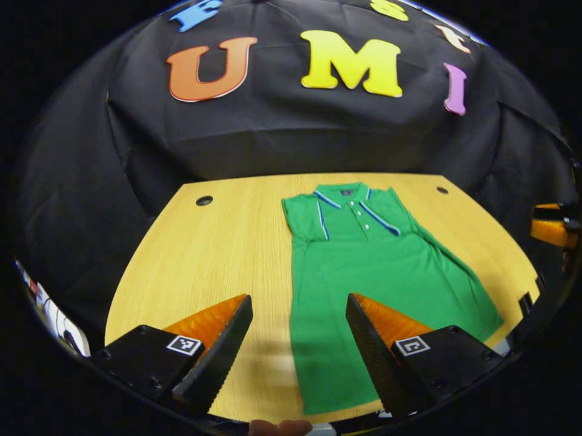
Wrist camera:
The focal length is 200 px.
Estimate the distance from the camera to point 445,316.
Answer: 19.7 cm
What is the distance between the camera and point 165,139?
Answer: 52.3 cm
Quick one: depth of point 461,247?
Answer: 30.8 cm
Can you tell if point 183,200 is more than 80 cm away from the camera?
Answer: no
Tell me the distance from the camera to point 284,267.
Answer: 32.5 cm
in the picture how much farther away point 319,271 is than point 410,342
Answer: 25.3 cm
How much is the distance from point 183,200 to point 461,247?
Answer: 78.8 cm
